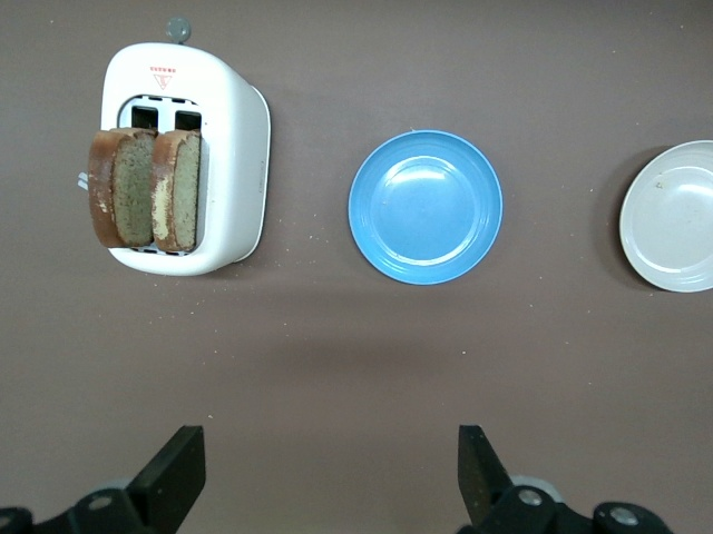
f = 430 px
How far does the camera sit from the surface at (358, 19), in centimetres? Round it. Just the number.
54
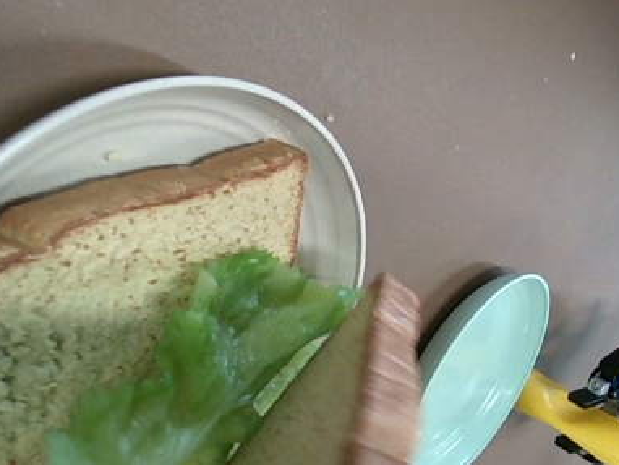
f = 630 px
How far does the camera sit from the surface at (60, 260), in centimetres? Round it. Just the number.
19
